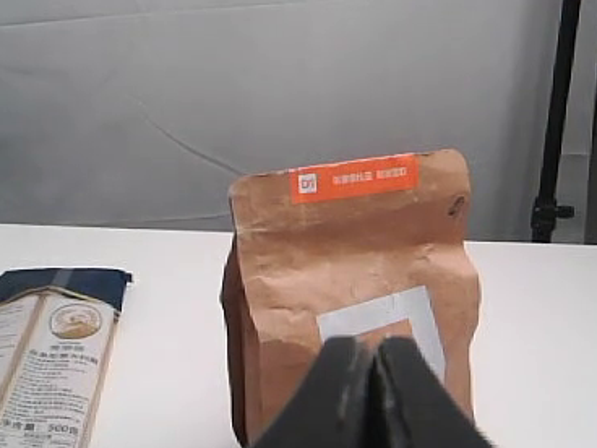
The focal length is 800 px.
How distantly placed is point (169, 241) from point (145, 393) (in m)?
0.210

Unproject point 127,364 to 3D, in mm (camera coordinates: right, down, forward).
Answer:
(-106, 87, 512)

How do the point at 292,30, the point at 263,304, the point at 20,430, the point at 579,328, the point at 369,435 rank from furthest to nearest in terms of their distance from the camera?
1. the point at 292,30
2. the point at 579,328
3. the point at 20,430
4. the point at 263,304
5. the point at 369,435

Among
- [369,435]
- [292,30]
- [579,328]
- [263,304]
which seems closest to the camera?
[369,435]

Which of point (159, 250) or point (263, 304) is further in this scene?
point (159, 250)

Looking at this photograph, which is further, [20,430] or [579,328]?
[579,328]

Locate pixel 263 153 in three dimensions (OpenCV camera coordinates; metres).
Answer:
(-0.041, -0.084, 0.948)

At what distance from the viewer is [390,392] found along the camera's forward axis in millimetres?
99

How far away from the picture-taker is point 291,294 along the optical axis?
0.342 meters

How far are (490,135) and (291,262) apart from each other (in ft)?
2.060

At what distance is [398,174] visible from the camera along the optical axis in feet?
1.178

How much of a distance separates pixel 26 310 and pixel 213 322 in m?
0.118

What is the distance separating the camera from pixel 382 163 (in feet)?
1.167

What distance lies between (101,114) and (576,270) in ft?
1.876

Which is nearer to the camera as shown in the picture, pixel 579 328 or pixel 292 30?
pixel 579 328

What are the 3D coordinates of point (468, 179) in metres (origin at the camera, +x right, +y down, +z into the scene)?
(0.081, -0.021, 0.378)

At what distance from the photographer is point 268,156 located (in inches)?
37.34

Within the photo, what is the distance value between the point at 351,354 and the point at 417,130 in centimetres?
83.2

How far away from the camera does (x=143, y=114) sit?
3.082 feet

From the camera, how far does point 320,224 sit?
0.348 metres

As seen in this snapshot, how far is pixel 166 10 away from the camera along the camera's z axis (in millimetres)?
888

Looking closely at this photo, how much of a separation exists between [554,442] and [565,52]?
1.619 feet

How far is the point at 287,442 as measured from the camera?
85 millimetres
